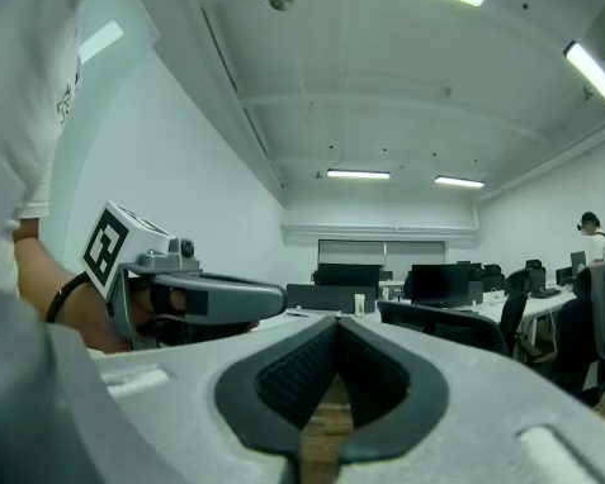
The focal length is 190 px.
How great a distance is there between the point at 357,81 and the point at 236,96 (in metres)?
1.73

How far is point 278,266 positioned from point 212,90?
3522mm

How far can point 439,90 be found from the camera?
1.74 m

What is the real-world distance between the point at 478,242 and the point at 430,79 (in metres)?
4.50

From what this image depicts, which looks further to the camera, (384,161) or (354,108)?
(384,161)

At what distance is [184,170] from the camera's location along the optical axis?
1.62 meters

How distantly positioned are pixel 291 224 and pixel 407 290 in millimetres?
3055

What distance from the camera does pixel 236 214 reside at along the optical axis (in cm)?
264.2

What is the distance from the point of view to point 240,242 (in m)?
2.75

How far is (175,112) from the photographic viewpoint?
53.37 inches

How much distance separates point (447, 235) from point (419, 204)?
1125mm

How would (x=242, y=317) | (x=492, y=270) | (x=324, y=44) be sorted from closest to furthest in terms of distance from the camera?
(x=242, y=317), (x=324, y=44), (x=492, y=270)

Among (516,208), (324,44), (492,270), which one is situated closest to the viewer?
(324,44)

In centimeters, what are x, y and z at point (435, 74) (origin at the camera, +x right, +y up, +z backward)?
(164.4, 219.0, -152.5)

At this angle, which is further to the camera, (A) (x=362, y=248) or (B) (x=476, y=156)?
(A) (x=362, y=248)

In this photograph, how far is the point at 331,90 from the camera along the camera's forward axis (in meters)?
2.18

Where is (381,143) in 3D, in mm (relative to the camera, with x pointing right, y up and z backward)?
(1499, 1934, -3218)

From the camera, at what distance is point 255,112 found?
285.8cm

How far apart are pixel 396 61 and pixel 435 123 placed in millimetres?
1409

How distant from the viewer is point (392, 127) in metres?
2.71

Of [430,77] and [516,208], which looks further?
[516,208]

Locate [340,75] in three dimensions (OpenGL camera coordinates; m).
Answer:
(0.410, 2.187, -1.929)

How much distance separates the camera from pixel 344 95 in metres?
2.13
